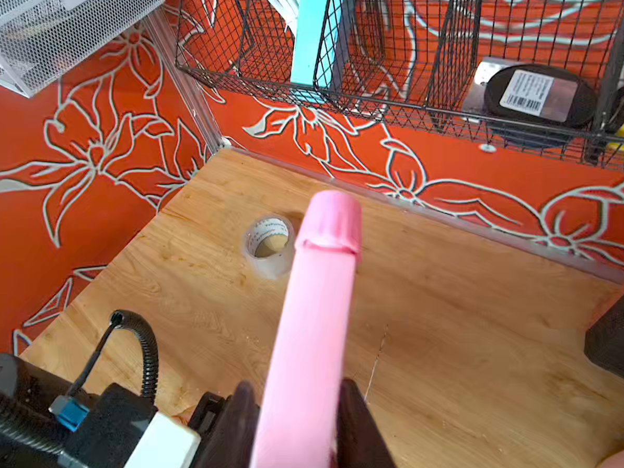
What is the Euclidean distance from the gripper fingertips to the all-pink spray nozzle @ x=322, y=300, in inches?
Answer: Around 1.2 inches
